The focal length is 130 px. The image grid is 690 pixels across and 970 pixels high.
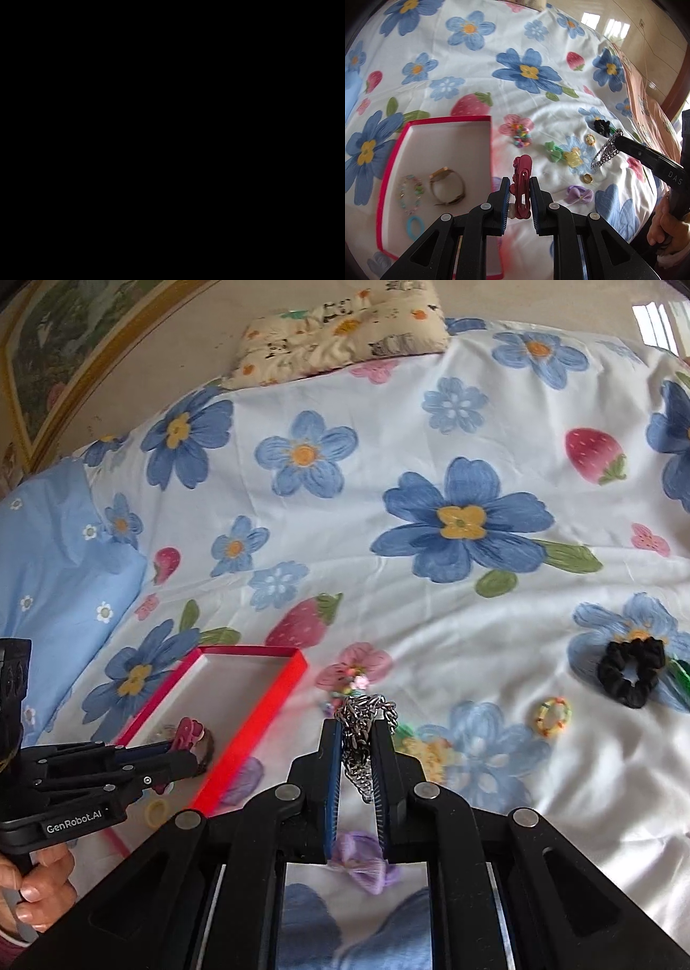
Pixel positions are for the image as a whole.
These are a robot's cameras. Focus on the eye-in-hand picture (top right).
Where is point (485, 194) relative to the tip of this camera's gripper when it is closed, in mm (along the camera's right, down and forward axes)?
(-53, 39, 64)

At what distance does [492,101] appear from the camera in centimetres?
33.3

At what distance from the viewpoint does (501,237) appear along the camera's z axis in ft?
0.51

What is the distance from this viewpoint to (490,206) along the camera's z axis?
8.0cm

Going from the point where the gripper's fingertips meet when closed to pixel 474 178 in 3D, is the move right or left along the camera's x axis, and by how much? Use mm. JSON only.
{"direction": "left", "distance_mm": 74}

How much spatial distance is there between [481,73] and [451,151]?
30.8 cm

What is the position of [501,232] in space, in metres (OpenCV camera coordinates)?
(-0.011, 0.051, 0.068)

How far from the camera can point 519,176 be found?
0.391 feet

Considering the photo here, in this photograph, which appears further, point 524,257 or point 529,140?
point 529,140

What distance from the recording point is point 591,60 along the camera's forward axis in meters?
0.53

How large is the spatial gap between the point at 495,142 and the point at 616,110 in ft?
2.27

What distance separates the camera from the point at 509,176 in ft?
0.74

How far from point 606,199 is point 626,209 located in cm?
8.6

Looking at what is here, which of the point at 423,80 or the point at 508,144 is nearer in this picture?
the point at 508,144

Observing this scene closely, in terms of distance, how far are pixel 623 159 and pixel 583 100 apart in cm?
28.2

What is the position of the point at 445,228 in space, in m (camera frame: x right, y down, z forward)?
(-0.041, 0.045, 0.056)

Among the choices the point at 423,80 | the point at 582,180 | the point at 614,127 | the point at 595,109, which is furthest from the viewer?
the point at 595,109

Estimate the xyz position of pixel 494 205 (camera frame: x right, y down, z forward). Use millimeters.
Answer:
(-17, 39, 85)

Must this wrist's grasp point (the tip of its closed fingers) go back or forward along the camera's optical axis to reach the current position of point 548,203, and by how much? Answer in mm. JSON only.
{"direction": "back", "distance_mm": 45}

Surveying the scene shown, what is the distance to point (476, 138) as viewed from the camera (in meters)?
0.26

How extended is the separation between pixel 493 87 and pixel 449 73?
172 millimetres

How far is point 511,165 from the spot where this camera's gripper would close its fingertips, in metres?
0.11

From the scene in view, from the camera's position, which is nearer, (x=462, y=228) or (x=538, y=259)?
(x=462, y=228)

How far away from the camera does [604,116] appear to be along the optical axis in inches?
17.14

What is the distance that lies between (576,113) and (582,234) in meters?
0.40

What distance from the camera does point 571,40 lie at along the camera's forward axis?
1.485ft

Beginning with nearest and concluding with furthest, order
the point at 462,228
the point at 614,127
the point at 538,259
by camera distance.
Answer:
the point at 462,228 → the point at 538,259 → the point at 614,127
